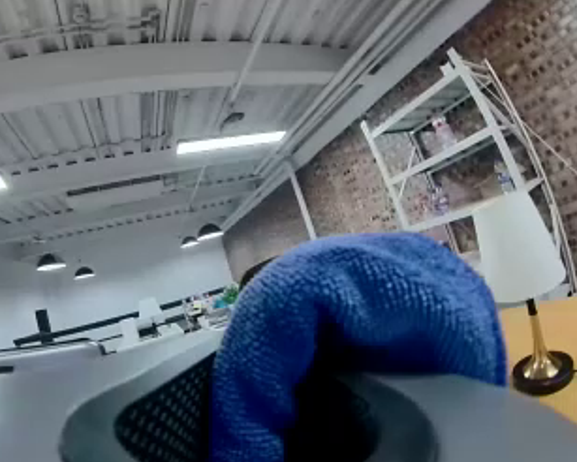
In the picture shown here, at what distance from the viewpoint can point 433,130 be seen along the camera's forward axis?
2.37 m

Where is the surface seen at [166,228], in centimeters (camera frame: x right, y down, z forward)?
(-224.2, -1.9, 493.1)

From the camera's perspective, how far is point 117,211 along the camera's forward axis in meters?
4.16

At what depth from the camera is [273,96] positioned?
3.08 m

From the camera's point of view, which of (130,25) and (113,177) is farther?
(113,177)

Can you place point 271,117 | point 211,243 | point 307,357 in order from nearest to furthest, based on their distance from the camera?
point 307,357 < point 271,117 < point 211,243

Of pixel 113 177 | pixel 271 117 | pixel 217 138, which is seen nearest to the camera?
pixel 217 138

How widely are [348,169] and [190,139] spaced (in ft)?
6.43

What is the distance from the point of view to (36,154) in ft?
7.74

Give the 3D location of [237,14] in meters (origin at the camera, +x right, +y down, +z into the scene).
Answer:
(-0.355, -1.646, 1.757)

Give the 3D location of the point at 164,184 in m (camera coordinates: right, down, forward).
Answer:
(-1.851, -0.667, 3.938)

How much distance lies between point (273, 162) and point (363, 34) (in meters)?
2.34

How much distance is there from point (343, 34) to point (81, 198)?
375.4 centimetres

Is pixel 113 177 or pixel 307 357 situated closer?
pixel 307 357

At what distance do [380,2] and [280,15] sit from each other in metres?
0.97

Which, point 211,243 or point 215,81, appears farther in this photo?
point 211,243

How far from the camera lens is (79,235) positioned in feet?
13.82

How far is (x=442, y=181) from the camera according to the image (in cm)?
244.2

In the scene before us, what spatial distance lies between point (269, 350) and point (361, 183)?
3.42 m

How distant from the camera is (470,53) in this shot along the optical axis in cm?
185.1

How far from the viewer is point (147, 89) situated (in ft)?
5.89

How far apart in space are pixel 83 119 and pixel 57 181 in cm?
110.7

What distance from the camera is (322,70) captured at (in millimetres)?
2390
